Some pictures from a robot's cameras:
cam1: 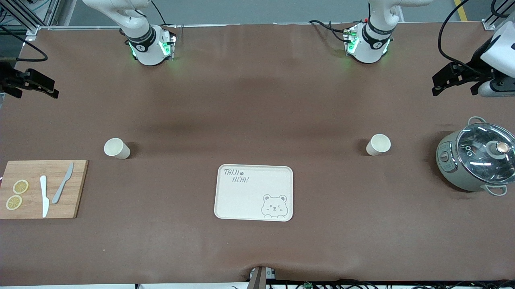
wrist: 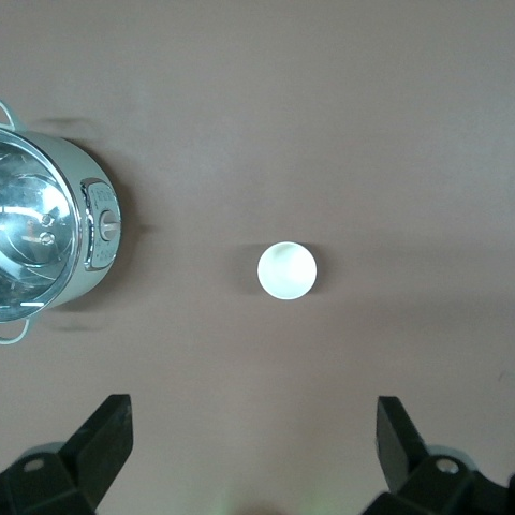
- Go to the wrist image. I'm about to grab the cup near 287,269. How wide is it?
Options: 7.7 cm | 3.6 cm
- 7.7 cm
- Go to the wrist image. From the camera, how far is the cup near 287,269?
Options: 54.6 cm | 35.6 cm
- 54.6 cm
